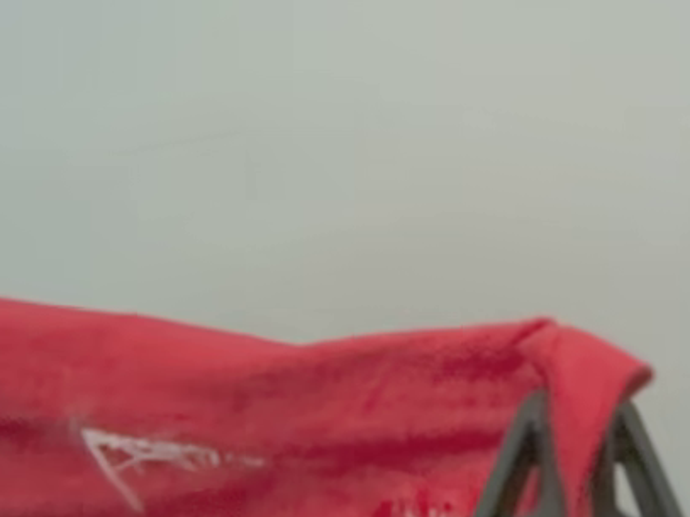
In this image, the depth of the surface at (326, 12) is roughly 65.0 cm.
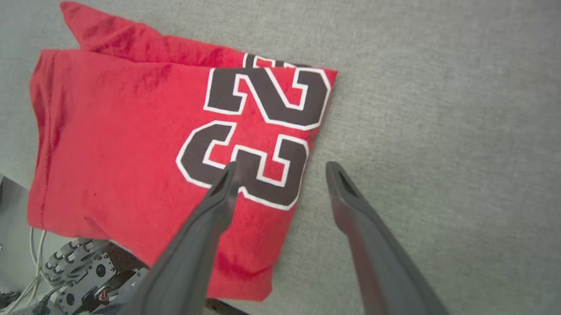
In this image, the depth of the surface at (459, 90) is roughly 13.0 cm.
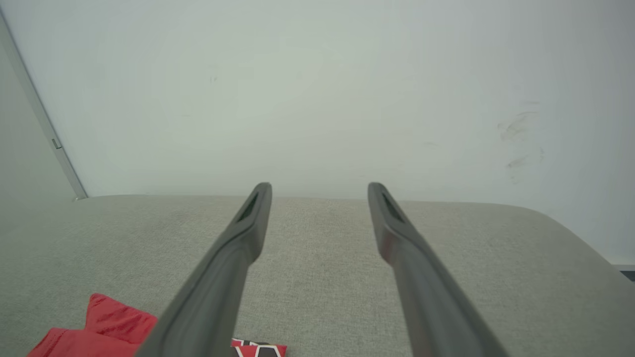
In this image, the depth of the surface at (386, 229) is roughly 8.2 cm.
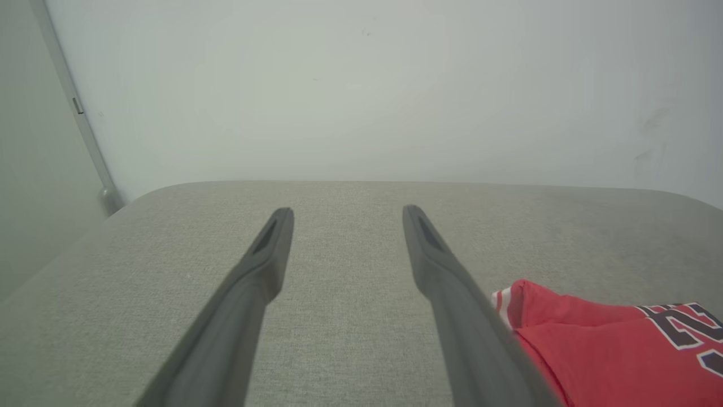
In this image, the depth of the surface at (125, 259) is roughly 31.2 cm.
